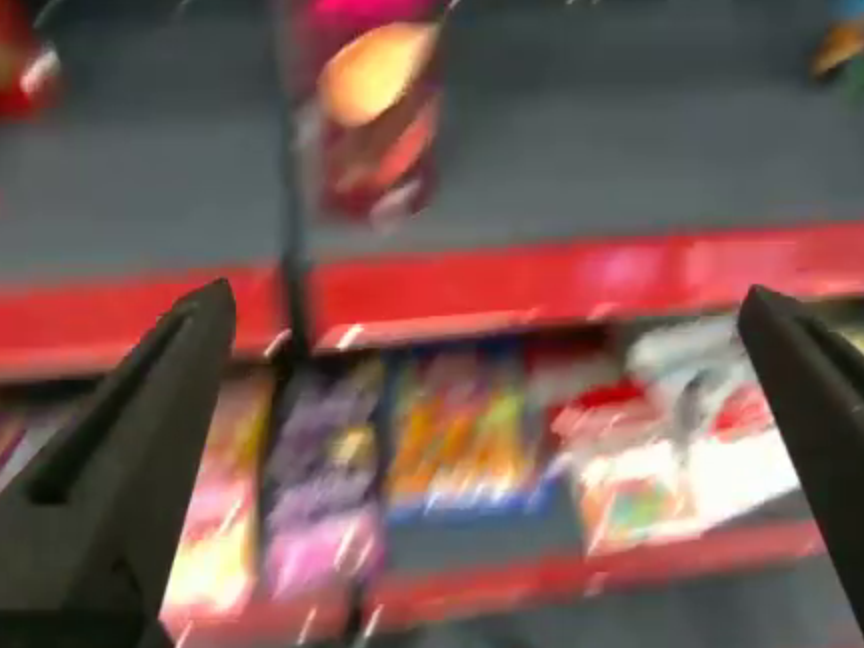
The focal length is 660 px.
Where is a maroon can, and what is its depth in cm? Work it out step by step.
Position in the image: (375, 105)
Opposite edges: (313, 93), (439, 93)
Size in the image = 439 - 313 = 126 px
Physical size ≈ 5.7 cm
Distance from the camera = focal length × physical size / size in the image = 660 × 5.7 / 126 = 29.9 cm
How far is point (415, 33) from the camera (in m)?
0.27
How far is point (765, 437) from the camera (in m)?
0.71
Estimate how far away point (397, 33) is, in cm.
26.8
